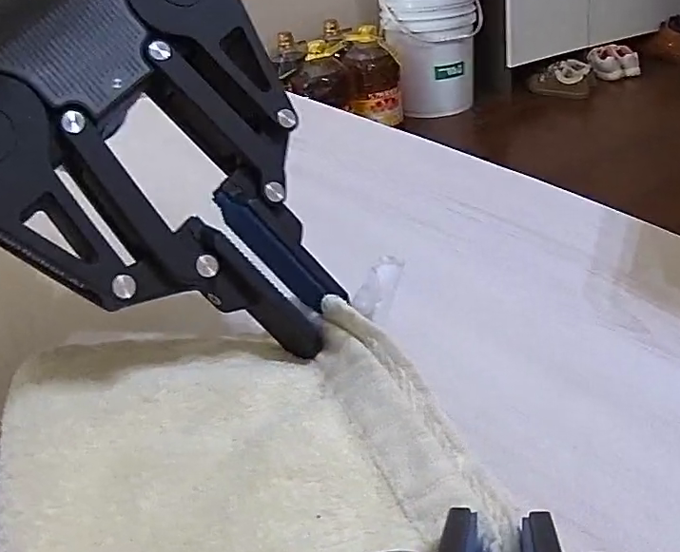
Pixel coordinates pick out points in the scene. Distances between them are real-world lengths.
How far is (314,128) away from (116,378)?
26.9 centimetres

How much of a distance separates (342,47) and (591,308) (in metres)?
1.729

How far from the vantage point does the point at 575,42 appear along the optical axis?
2.278 metres

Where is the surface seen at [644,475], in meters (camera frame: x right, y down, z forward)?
(0.086, 0.057, 0.183)

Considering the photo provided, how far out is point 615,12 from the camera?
2.317m

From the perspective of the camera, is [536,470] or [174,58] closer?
[536,470]

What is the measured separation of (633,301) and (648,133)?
1.904 metres

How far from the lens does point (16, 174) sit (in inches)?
7.51

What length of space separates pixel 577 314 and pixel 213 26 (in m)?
0.168

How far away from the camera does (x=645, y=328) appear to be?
0.239 m

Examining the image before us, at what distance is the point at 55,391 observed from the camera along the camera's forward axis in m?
0.221

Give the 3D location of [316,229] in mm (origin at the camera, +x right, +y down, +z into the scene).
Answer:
(-12, -22, 338)

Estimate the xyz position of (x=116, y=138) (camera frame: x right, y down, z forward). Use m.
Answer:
(-0.172, -0.106, 0.515)

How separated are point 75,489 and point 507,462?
0.124 metres

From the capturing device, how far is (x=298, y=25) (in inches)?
81.28

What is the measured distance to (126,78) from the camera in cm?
21.4

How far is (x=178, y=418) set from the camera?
20.2 cm

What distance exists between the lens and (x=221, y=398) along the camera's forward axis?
21.7 cm

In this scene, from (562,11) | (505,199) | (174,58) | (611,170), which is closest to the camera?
(174,58)

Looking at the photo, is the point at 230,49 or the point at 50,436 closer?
the point at 50,436

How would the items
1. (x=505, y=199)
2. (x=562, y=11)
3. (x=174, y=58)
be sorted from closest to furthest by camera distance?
(x=174, y=58)
(x=505, y=199)
(x=562, y=11)

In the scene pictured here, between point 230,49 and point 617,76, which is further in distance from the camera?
point 617,76

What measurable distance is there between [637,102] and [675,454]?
2.233 m
